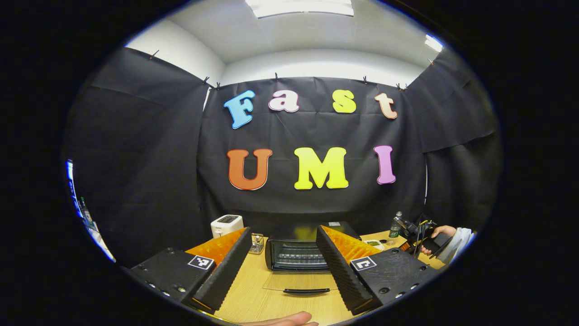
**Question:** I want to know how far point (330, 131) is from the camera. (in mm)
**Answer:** 885 mm

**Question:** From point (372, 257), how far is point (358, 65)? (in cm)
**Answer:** 170.5 cm

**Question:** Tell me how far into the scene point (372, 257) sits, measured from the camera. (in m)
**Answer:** 0.063 m

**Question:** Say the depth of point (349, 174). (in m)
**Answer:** 0.801 m

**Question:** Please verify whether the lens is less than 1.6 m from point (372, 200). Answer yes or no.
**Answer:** yes

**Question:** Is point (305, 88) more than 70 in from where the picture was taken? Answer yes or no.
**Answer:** no

